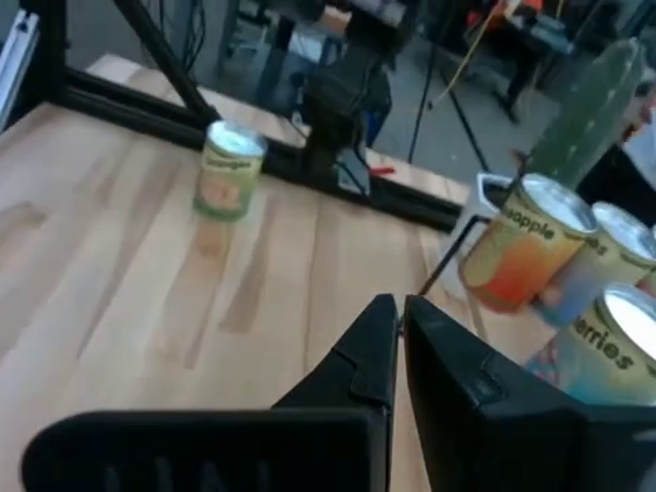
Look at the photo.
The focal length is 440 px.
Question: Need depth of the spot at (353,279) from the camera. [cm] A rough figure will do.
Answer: 55 centimeters

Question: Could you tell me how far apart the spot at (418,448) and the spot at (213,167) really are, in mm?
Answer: 360 millimeters

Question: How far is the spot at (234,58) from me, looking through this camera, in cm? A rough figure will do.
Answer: 267 centimeters

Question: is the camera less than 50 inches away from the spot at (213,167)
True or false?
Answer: true

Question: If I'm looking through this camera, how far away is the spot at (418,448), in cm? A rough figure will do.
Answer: 41 centimeters

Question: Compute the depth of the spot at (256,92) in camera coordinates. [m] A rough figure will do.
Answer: 2.43 meters

